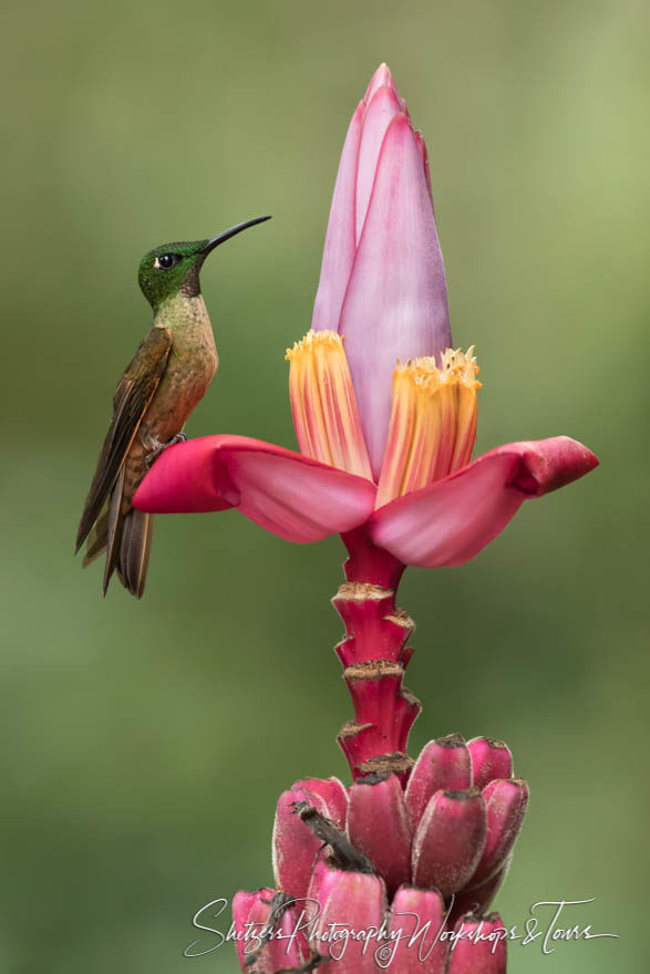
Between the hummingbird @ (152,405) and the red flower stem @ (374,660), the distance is 0.142 m.
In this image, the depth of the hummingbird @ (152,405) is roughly 0.516 m.
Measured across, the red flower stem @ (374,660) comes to 0.017 m.
